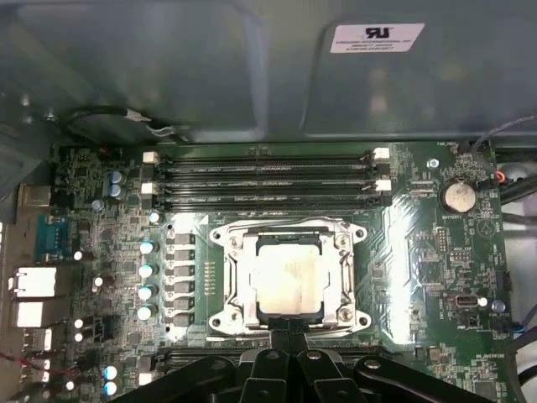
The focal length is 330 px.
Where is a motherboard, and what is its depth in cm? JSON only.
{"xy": [176, 247], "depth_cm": 22.3}
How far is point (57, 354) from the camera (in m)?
0.209
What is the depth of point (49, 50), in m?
0.131
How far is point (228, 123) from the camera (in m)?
0.207
